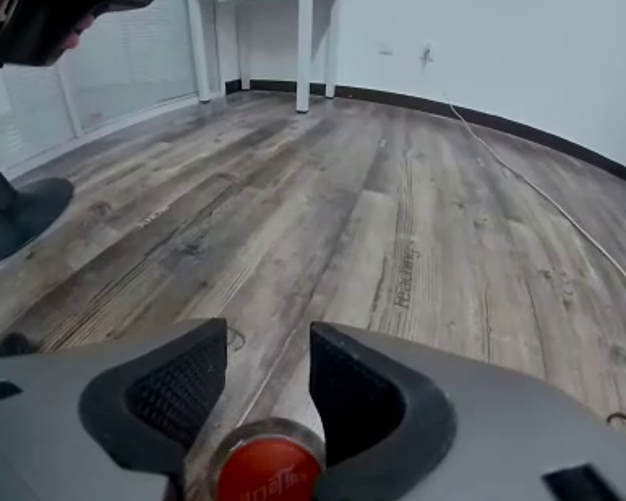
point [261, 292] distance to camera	372 millimeters.
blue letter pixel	Blue letter not visible.
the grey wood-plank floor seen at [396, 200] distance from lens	602 millimeters.
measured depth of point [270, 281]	390 millimeters.
